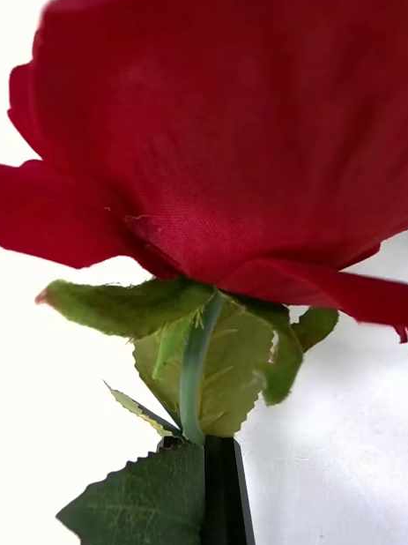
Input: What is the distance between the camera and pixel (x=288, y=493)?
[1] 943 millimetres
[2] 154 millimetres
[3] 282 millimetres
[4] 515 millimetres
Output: [2] 154 millimetres
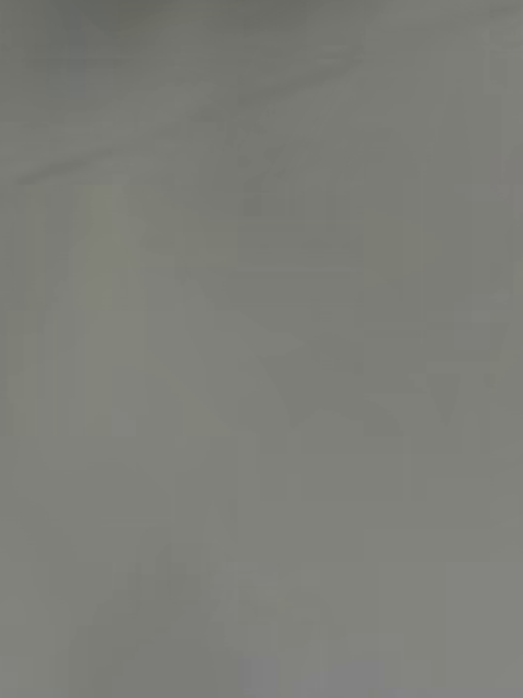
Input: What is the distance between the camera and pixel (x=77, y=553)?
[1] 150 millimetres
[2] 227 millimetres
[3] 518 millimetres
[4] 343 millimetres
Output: [4] 343 millimetres
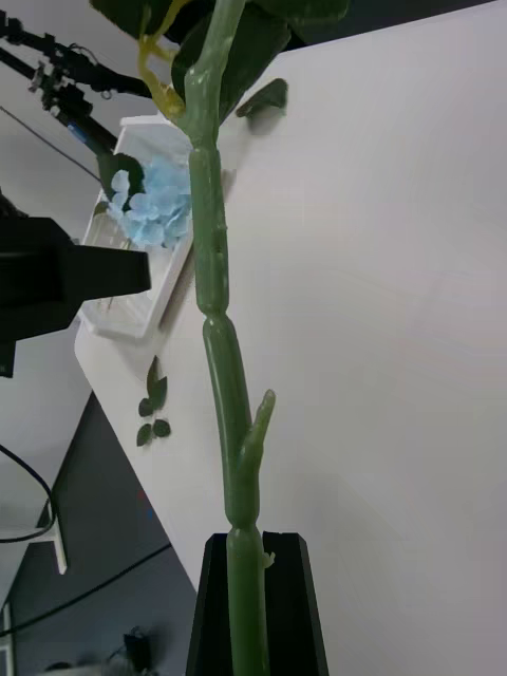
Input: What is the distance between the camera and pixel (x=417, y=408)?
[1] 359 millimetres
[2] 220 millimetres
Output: [1] 359 millimetres
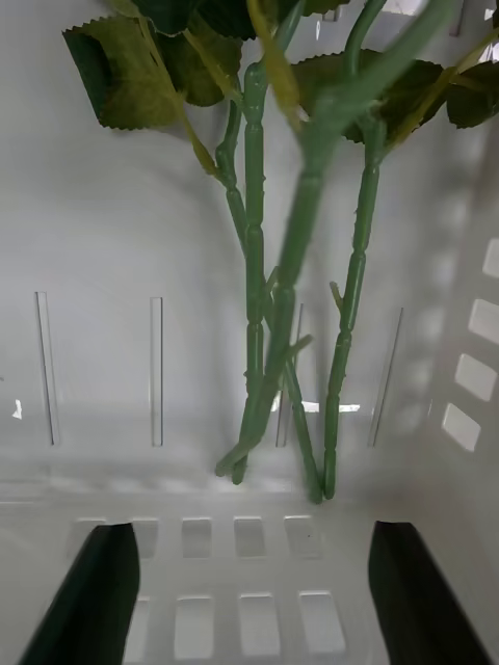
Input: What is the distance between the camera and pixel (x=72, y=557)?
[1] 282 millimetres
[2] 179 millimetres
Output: [2] 179 millimetres
